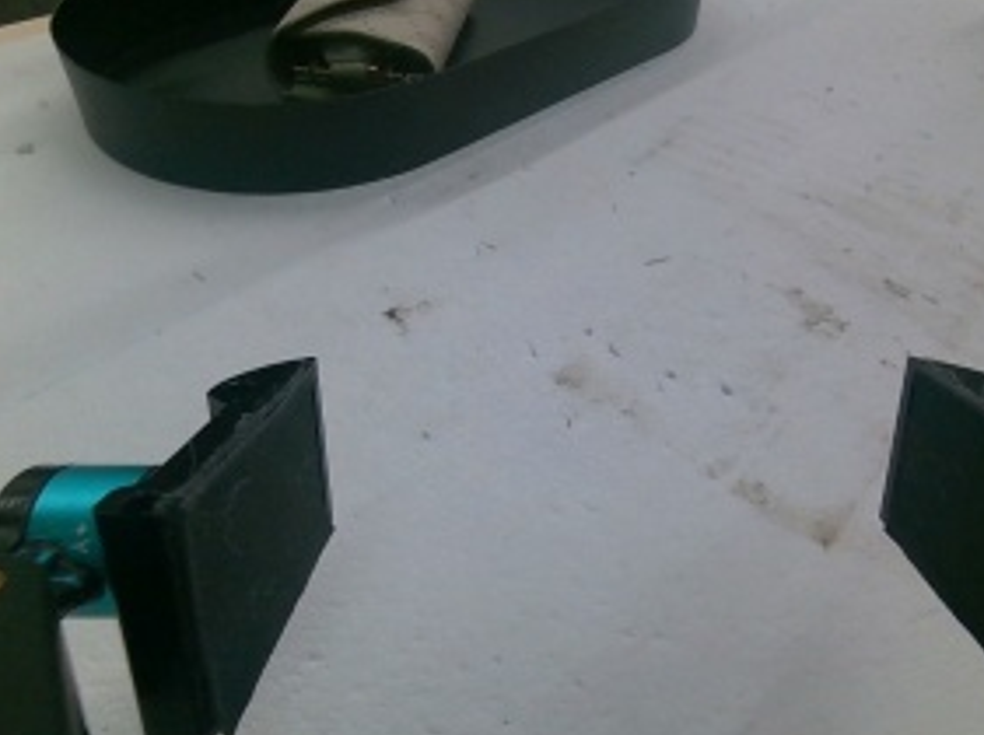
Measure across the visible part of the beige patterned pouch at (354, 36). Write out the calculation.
Physical span ≈ 6.9 cm
Opposite edges: (274, 36), (456, 36)
Span in pixels = 456 − 274 = 182 px
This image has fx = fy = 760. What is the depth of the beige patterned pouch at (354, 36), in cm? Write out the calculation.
Depth = focal length × physical span / span in pixels = 760 × 6.9 / 182 = 28.8 cm
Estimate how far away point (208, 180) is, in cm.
23.9
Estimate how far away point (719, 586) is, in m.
0.151
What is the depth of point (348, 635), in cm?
14.0
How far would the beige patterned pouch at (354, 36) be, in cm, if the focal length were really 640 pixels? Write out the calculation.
Depth = focal length × physical span / span in pixels = 640 × 6.9 / 182 = 24.3 cm
